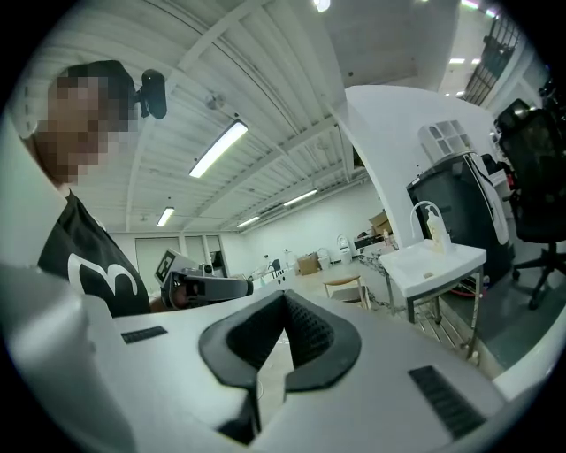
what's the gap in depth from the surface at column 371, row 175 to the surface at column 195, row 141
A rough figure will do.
~1 ft.

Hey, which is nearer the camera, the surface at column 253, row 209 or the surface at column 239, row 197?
The surface at column 239, row 197.

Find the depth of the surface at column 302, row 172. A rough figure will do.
~11 ft.

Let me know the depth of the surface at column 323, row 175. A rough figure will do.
~12 ft.

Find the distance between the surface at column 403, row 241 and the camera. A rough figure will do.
~3 ft.

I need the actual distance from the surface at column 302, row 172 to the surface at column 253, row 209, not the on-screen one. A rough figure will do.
~7 ft.

